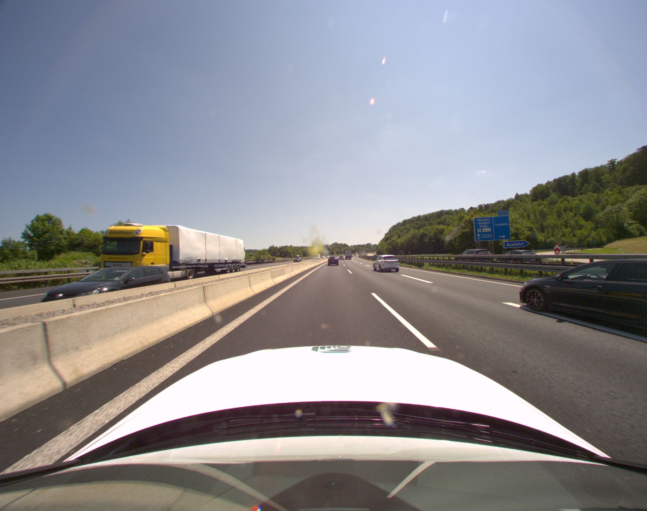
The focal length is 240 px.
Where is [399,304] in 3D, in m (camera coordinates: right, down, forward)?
(2.21, 1.54, 7.48)

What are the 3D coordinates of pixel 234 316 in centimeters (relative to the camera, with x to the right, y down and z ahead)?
(-245, 160, 633)

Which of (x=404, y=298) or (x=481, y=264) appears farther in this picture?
(x=481, y=264)

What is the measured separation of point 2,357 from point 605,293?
9260 millimetres

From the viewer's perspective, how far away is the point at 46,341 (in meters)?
2.86

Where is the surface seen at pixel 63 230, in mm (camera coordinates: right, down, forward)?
(-50750, -4406, 46421)

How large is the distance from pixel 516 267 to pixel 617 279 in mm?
11354

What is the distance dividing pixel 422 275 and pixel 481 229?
30.4 m

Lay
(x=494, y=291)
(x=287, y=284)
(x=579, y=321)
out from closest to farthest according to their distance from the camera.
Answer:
(x=579, y=321)
(x=494, y=291)
(x=287, y=284)

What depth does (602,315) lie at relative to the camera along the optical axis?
16.1 feet

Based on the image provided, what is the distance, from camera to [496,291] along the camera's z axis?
10014 mm

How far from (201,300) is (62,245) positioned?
59876 mm

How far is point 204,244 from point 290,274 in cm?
870

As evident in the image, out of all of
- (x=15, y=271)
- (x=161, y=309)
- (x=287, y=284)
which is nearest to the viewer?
(x=161, y=309)

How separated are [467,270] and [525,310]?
1446 cm

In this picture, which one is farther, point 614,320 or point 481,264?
point 481,264

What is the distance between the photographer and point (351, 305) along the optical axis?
744 centimetres

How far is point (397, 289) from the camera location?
10955 mm

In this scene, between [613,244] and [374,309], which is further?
[613,244]

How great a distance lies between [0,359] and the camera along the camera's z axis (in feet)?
7.99

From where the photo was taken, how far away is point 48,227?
43.8 meters

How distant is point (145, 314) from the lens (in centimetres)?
439

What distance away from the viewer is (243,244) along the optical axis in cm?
3024
